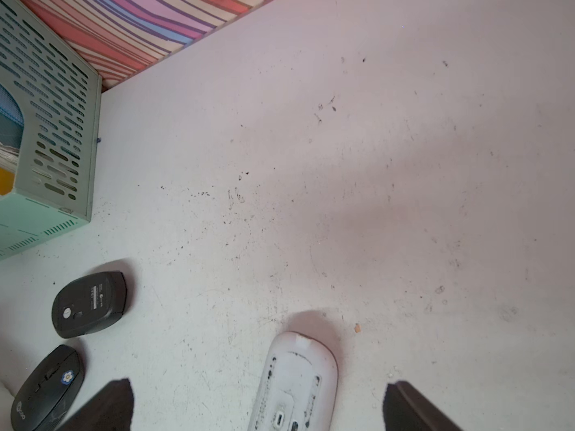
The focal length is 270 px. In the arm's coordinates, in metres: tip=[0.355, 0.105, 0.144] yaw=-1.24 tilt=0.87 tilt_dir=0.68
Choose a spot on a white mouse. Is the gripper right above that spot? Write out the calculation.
White mouse: pixel (289, 403)
Spot straight below the gripper: (321, 373)
Error right in the image ≈ -0.024 m
Error up in the image ≈ -0.020 m
Image right, in the arm's axes = (cos(yaw), sin(yaw)) = (cos(-1.24), sin(-1.24)) = (0.325, -0.946)
Image up, in the arm's axes = (-sin(yaw), cos(yaw)) = (0.946, 0.325)
Move = error right · image right + error up · image up = -0.024 · (0.325, -0.946) + (-0.020) · (0.946, 0.325) = (-0.027, 0.016) m
Goal = tip + move = (0.355, 0.105) + (-0.027, 0.016) = (0.328, 0.121) m
Distance to move = √((-0.027)² + 0.016²) = 0.031 m
Lined up (within 0.02 m)? 0.031 ≥ 0.02, so no
